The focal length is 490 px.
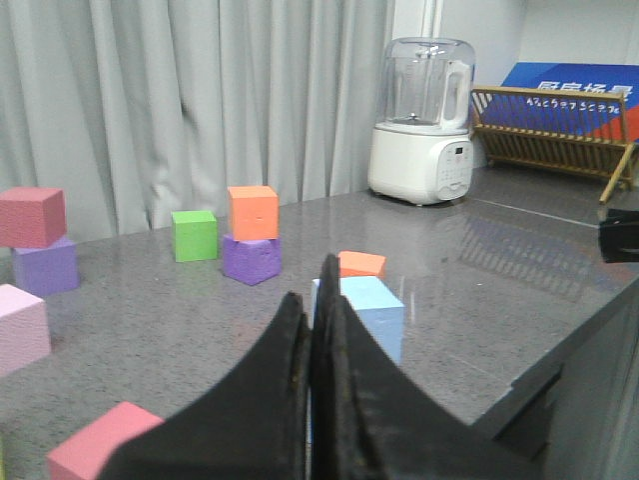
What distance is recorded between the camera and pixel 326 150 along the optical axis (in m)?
1.15

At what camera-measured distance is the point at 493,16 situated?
4.918ft

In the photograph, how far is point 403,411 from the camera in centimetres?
7.2

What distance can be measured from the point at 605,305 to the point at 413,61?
64.9 centimetres

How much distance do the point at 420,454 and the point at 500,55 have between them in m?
1.74

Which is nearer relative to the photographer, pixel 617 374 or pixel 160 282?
pixel 160 282

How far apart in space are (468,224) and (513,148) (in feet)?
2.38

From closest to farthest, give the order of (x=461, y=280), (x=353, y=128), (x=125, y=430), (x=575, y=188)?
1. (x=125, y=430)
2. (x=461, y=280)
3. (x=353, y=128)
4. (x=575, y=188)

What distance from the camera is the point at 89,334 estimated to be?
1.749ft

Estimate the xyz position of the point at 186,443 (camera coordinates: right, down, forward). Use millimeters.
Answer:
(-16, 27, 59)

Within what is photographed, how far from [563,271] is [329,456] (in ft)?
2.66

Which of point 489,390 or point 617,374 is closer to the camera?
point 489,390

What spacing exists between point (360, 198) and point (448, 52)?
0.38m

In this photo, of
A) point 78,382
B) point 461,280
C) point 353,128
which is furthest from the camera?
point 353,128

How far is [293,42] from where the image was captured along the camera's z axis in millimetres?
986

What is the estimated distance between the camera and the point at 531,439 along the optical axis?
66.5cm

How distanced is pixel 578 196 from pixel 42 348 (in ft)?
4.20

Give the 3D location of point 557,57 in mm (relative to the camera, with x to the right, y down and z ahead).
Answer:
(769, -519, 1601)

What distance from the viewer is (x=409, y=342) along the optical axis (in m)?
0.56

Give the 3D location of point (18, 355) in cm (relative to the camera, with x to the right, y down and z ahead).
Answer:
(-28.5, 13.0, 46.5)

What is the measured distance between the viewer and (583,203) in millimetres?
1238

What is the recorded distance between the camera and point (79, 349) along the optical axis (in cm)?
50.5

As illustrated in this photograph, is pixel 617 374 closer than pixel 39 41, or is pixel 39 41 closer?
pixel 39 41
